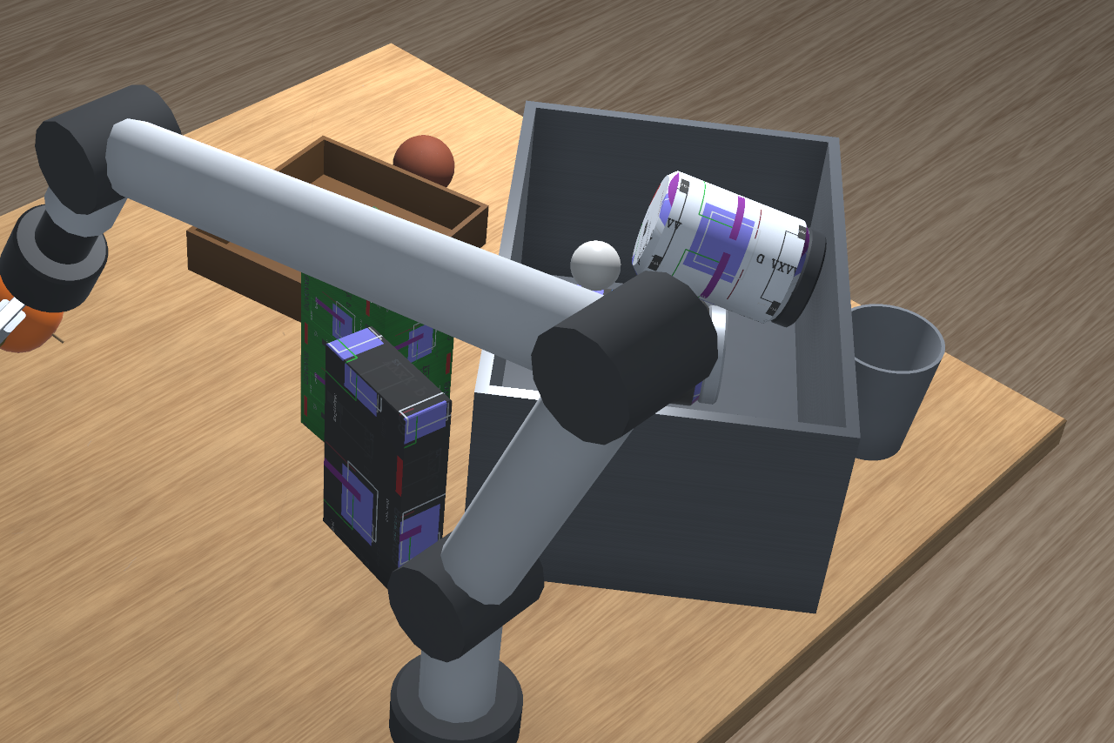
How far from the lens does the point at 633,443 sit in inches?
50.52

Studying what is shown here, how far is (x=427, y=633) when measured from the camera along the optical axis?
45.71 inches

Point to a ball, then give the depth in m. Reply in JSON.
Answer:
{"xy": [426, 158], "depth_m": 1.700}

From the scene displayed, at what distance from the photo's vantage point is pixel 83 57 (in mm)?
3154

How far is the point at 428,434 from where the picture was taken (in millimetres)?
1263

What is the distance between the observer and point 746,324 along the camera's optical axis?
1628 mm

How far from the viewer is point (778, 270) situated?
1461 mm

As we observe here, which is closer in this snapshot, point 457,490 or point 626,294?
point 626,294

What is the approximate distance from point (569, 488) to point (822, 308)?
486mm

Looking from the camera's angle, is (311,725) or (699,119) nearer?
(311,725)

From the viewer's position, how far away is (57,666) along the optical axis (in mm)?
1271

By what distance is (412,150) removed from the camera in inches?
67.07

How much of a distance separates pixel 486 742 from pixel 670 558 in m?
0.21

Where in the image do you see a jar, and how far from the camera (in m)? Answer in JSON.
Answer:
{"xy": [730, 250], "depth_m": 1.456}

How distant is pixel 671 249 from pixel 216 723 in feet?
1.63

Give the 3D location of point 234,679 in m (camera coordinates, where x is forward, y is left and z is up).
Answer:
(1.275, 0.217, -0.208)

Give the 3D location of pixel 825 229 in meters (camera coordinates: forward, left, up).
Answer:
(1.505, -0.214, 0.113)

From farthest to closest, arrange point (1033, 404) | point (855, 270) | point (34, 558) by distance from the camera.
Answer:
point (855, 270) → point (1033, 404) → point (34, 558)

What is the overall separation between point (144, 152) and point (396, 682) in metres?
0.38
